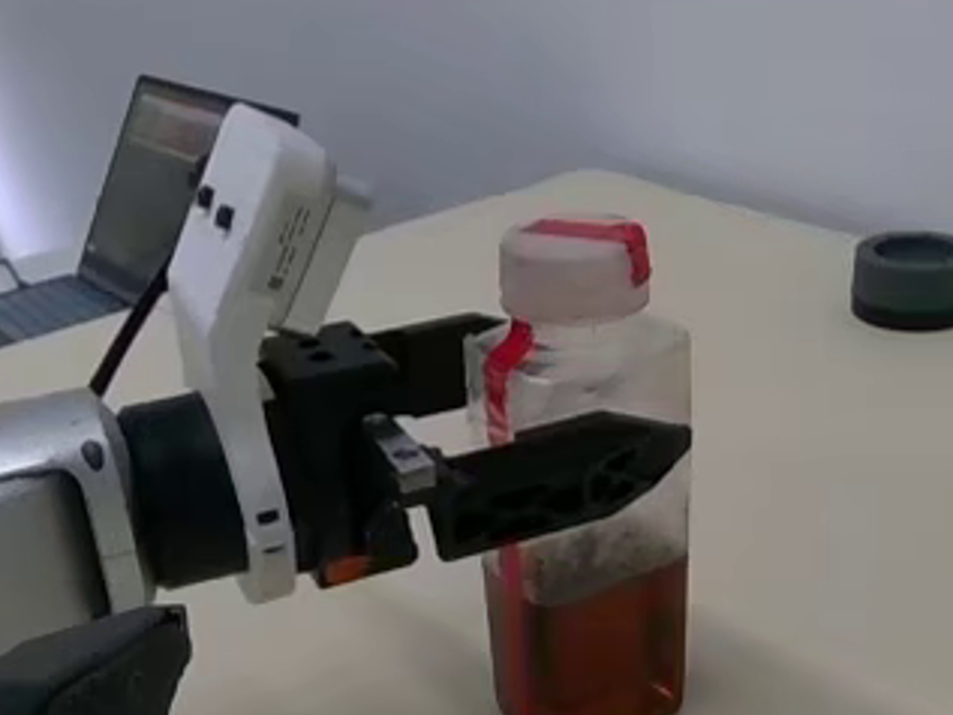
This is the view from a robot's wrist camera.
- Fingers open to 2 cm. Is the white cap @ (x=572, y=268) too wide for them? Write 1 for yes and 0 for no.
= 1
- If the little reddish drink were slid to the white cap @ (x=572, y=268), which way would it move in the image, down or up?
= up
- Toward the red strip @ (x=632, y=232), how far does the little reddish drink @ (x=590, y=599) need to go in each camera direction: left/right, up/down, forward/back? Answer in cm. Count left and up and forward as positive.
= [-0.7, 9.4, -3.9]
